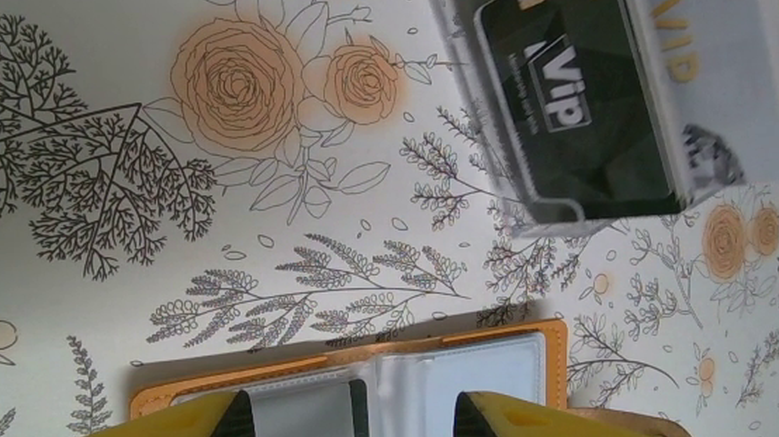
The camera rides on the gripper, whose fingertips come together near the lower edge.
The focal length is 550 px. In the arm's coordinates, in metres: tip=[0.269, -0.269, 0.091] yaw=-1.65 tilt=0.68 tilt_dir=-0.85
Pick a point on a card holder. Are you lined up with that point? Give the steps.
Card holder: pixel (298, 373)
Spot straight below the gripper: (227, 338)
Gap right in the image: about 0.020 m
Gap up in the image: about -0.011 m
Image right, in the arm's axes = (cos(yaw), sin(yaw)) = (cos(-1.65), sin(-1.65)) = (-0.079, -0.997)
Image up, in the arm's axes = (-sin(yaw), cos(yaw)) = (0.997, -0.079)
Move = gap right * image right + gap up * image up = 0.020 * (-0.079, -0.997) + (-0.011) * (0.997, -0.079) = (-0.013, -0.019) m
Target = tip + move = (0.269, -0.269) + (-0.013, -0.019) = (0.256, -0.288) m
Length of the move = sqrt((-0.013)^2 + (-0.019)^2) = 0.023 m
Lined up (within 0.02 m)? 0.023 >= 0.02, so no
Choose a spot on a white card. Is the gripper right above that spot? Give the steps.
White card: pixel (700, 20)
Spot straight below the gripper: (227, 338)
Gap right in the image: about 0.127 m
Gap up in the image: about 0.093 m
Image right, in the arm's axes = (cos(yaw), sin(yaw)) = (cos(-1.65), sin(-1.65)) = (-0.079, -0.997)
Image up, in the arm's axes = (-sin(yaw), cos(yaw)) = (0.997, -0.079)
Move = gap right * image right + gap up * image up = 0.127 * (-0.079, -0.997) + 0.093 * (0.997, -0.079) = (0.083, -0.134) m
Target = tip + move = (0.269, -0.269) + (0.083, -0.134) = (0.352, -0.403) m
Length of the move = sqrt(0.083^2 + (-0.134)^2) = 0.158 m
Lined up (within 0.02 m)? 0.158 >= 0.02, so no
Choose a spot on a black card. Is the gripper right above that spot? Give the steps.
Black card: pixel (581, 101)
Spot straight below the gripper: (227, 338)
Gap right in the image: about 0.106 m
Gap up in the image: about 0.072 m
Image right, in the arm's axes = (cos(yaw), sin(yaw)) = (cos(-1.65), sin(-1.65)) = (-0.079, -0.997)
Image up, in the arm's axes = (-sin(yaw), cos(yaw)) = (0.997, -0.079)
Move = gap right * image right + gap up * image up = 0.106 * (-0.079, -0.997) + 0.072 * (0.997, -0.079) = (0.063, -0.111) m
Target = tip + move = (0.269, -0.269) + (0.063, -0.111) = (0.332, -0.380) m
Length of the move = sqrt(0.063^2 + (-0.111)^2) = 0.128 m
Lined up (within 0.02 m)? 0.128 >= 0.02, so no
